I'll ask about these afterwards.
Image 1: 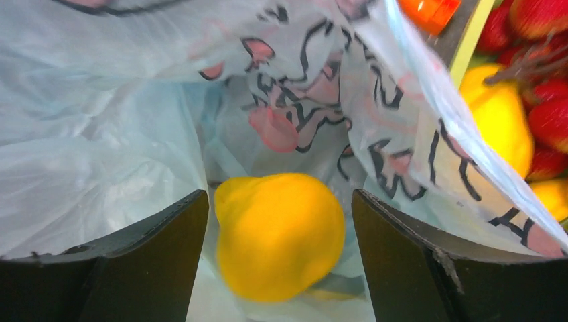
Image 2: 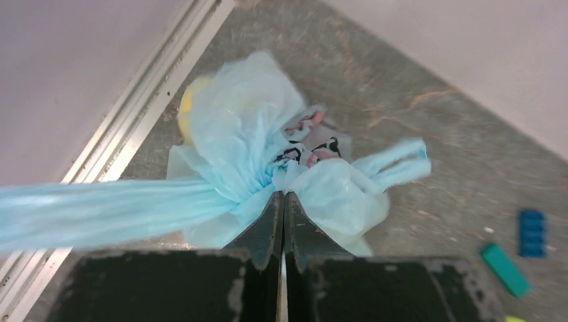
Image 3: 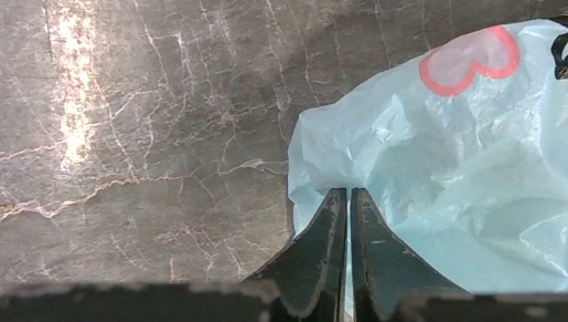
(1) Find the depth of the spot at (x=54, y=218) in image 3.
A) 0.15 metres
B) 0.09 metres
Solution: A
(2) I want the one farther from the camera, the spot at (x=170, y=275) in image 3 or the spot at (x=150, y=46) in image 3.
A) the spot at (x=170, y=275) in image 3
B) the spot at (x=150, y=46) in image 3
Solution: A
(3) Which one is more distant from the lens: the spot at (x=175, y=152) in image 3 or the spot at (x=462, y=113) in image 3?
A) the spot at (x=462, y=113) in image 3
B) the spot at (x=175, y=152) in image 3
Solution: B
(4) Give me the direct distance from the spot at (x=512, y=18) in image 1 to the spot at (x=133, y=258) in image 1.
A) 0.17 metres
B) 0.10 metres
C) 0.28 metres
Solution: C
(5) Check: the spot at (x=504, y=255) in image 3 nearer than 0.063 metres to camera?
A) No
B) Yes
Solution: A
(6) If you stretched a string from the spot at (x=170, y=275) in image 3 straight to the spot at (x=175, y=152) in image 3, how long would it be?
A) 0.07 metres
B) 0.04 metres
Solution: B
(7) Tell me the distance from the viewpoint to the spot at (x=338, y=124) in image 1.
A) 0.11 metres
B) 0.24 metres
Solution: B
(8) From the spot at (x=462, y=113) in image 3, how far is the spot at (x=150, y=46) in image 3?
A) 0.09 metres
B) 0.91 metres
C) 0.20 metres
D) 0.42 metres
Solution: A
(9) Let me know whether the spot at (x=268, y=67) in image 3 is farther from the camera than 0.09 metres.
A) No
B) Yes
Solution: B
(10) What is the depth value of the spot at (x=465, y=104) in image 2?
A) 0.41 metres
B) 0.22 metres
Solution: A
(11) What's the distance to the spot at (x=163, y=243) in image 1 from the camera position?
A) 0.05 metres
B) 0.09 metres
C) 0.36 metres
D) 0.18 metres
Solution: B
